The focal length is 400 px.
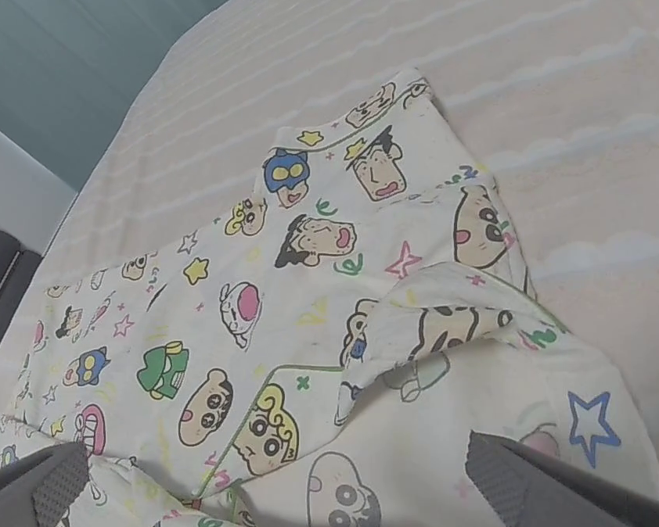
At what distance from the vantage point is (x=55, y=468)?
6.9cm

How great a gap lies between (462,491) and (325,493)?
6.8 cm

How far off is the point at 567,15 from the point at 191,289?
1.260 ft

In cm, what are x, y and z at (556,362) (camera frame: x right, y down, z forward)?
(9.0, 3.9, 15.1)

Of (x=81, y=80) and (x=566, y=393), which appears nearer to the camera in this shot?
(x=566, y=393)

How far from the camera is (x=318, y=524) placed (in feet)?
0.577

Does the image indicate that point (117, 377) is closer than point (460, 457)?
No

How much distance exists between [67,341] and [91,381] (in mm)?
125

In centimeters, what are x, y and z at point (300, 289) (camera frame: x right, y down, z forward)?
(-1.8, 1.7, 25.7)

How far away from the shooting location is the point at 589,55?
0.242 metres

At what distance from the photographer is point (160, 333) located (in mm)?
307

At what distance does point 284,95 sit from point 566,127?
322 millimetres

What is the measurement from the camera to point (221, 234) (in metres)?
0.338

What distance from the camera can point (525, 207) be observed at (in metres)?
0.215

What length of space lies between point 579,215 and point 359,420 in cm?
15.2

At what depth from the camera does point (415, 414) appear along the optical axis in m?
0.178

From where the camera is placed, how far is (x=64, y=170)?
1.945 metres

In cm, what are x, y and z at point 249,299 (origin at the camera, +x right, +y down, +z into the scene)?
(-5.7, 2.6, 28.6)

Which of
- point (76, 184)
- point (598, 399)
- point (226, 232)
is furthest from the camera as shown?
point (76, 184)

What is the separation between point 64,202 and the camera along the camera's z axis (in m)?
1.995

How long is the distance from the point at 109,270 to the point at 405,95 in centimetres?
35.5

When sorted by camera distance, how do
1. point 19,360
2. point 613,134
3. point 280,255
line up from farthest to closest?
point 19,360 → point 280,255 → point 613,134

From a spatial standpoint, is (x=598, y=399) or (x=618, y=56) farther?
(x=618, y=56)
